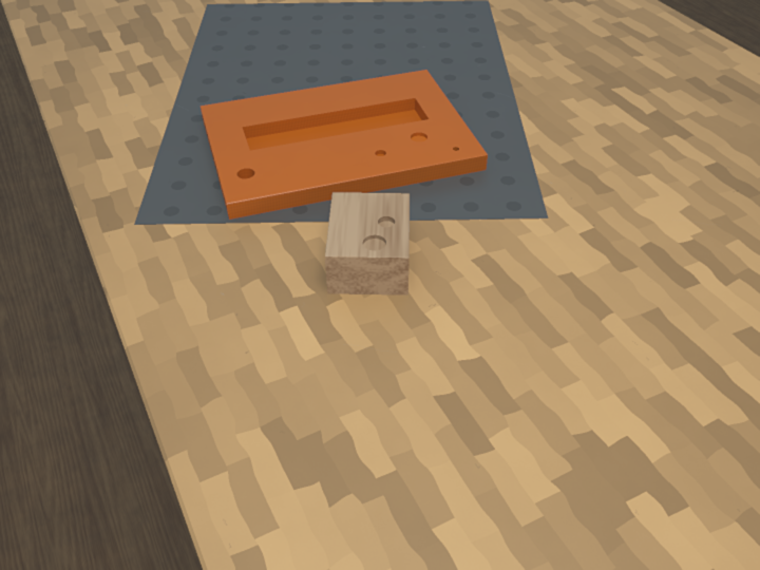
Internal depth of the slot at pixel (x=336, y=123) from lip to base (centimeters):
1 cm
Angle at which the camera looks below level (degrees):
44 deg
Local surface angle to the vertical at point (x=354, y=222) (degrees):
90 deg
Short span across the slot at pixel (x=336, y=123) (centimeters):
4 cm
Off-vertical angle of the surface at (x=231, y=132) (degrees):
90 deg
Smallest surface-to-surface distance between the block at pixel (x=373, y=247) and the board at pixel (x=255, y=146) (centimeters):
3 cm
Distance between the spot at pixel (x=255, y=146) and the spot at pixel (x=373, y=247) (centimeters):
19 cm
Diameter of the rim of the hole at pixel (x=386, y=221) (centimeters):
1 cm
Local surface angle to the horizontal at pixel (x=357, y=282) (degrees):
90 deg
